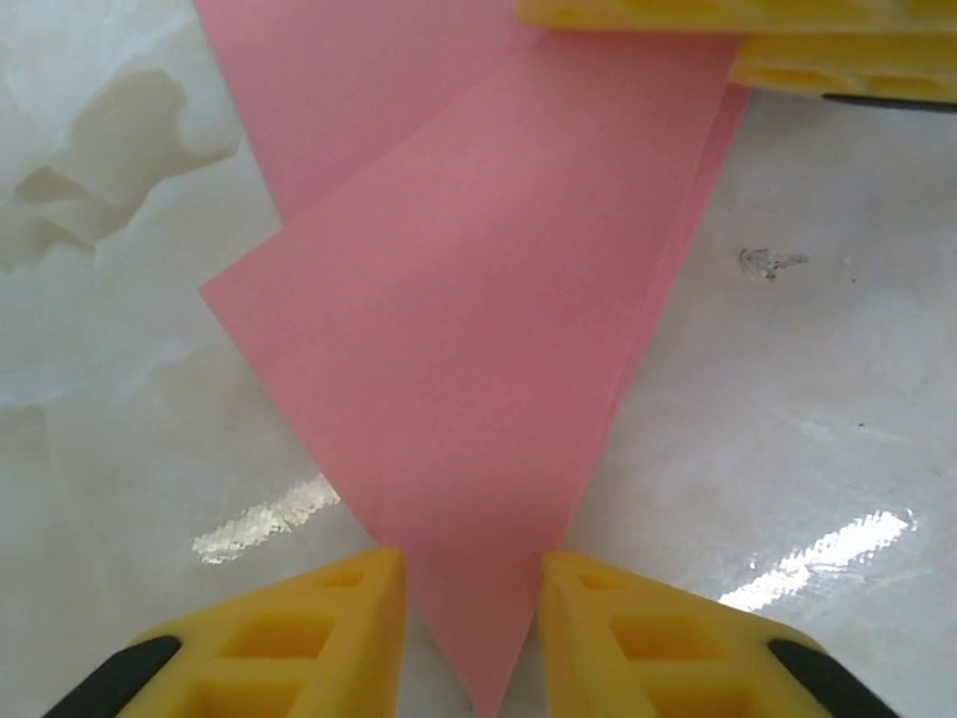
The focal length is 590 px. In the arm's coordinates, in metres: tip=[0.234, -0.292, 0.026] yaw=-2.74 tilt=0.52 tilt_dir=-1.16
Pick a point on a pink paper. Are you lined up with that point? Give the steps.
Pink paper: pixel (443, 325)
Where the gripper would land: (473, 559)
Error right in the image ≈ -0.006 m
Error up in the image ≈ 0.043 m
Image right, in the arm's axes = (cos(yaw), sin(yaw)) = (cos(-2.74), sin(-2.74)) = (-0.920, -0.391)
Image up, in the arm's axes = (-sin(yaw), cos(yaw)) = (0.391, -0.920)
Move = error right × image right + error up × image up = -0.006 × (-0.920, -0.391) + 0.043 × (0.391, -0.920) = (0.022, -0.037) m
New position = tip + move = (0.234, -0.292) + (0.022, -0.037) = (0.256, -0.329) m
Length of the move = √(0.022² + (-0.037)²) = 0.043 m
Lined up (within 0.02 m)? 0.043 ≥ 0.02, so no
